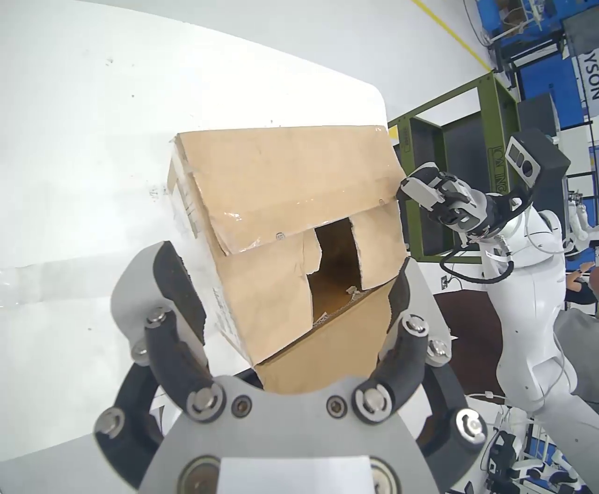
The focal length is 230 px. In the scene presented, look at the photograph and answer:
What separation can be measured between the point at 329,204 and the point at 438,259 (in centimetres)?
88.3

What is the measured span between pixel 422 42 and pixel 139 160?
2940 millimetres

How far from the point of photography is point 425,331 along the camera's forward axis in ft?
0.27

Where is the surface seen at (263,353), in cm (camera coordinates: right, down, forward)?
(-3.0, 11.0, 23.5)

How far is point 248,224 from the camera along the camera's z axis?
21.9cm

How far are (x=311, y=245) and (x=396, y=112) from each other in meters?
1.97

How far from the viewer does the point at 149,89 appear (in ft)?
1.03

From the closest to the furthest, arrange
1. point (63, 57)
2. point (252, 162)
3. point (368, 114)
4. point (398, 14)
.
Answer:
1. point (252, 162)
2. point (63, 57)
3. point (368, 114)
4. point (398, 14)

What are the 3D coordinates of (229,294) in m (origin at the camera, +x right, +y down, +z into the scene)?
(-0.061, 0.043, 0.217)

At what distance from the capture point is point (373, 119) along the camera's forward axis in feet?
1.91

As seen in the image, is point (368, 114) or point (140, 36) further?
point (368, 114)

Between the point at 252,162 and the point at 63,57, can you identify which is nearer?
the point at 252,162

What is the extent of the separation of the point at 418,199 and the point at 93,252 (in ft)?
1.42

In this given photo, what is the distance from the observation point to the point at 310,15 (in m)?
1.26

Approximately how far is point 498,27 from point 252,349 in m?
5.87

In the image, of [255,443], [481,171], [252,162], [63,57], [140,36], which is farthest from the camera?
[481,171]

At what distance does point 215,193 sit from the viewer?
0.20m

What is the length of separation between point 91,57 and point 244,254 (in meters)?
0.35

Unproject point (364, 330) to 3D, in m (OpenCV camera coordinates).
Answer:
(0.096, 0.107, 0.296)

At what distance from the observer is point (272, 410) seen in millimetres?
57

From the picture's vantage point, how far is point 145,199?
1.027 feet

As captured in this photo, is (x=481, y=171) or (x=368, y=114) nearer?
(x=368, y=114)

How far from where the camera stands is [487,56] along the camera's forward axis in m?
3.23
